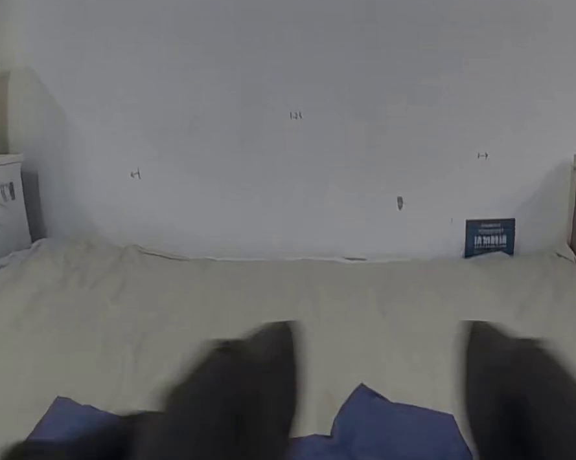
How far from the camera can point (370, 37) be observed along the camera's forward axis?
1029 millimetres

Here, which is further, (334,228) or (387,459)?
(334,228)

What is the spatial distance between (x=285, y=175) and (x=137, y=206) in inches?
24.67

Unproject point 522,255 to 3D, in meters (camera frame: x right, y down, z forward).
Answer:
(0.794, 0.114, 1.091)

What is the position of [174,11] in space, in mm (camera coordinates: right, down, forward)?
(-459, -756, 1162)

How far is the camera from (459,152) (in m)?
1.061

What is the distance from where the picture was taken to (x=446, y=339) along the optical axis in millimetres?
672

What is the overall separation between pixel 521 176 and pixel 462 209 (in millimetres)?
236

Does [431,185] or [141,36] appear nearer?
[431,185]

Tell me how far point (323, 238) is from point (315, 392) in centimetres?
70.9

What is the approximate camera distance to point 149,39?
1214 millimetres

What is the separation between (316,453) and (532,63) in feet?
4.000

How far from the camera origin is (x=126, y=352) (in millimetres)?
703

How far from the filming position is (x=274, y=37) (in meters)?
1.104

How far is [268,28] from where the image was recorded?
1.099 m

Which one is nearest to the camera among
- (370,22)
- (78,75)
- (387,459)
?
(387,459)

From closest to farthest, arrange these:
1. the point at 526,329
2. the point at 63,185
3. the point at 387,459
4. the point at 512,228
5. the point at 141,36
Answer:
the point at 387,459 < the point at 526,329 < the point at 512,228 < the point at 141,36 < the point at 63,185

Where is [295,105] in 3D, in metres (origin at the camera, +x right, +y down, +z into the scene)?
(0.016, -0.398, 1.148)

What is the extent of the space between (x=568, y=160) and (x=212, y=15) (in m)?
1.349

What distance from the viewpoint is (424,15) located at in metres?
0.965

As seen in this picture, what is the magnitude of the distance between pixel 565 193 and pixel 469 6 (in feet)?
2.403

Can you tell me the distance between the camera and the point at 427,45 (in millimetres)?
991
